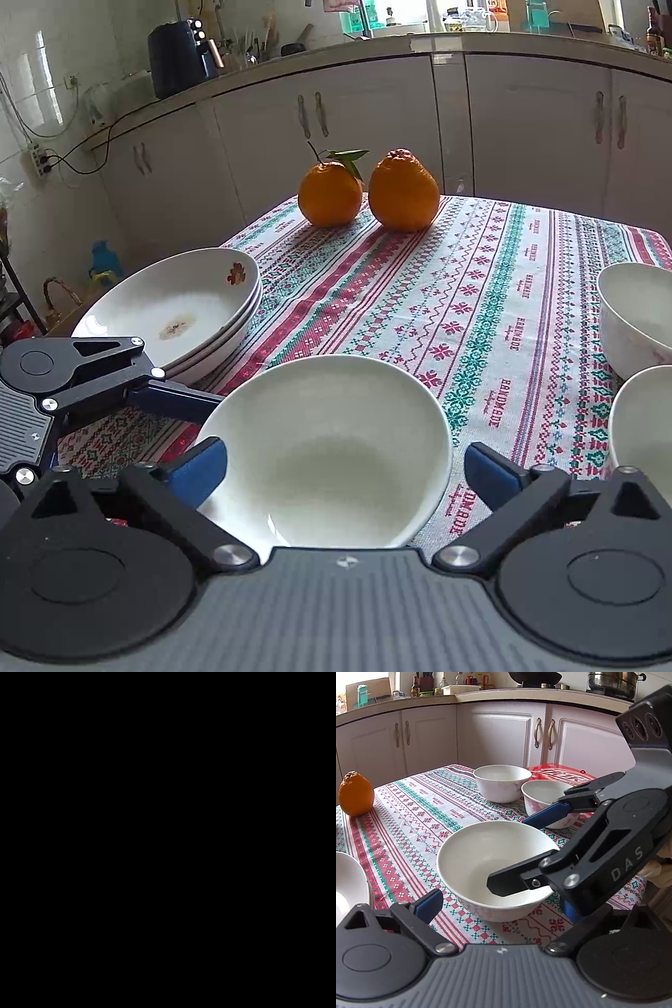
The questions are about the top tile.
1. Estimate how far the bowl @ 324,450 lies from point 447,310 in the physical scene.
17.7 cm
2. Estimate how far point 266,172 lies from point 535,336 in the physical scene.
117.7 cm
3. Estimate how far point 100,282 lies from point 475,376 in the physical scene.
134.9 cm
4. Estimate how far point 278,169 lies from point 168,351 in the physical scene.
106.9 cm
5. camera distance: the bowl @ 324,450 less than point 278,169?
yes
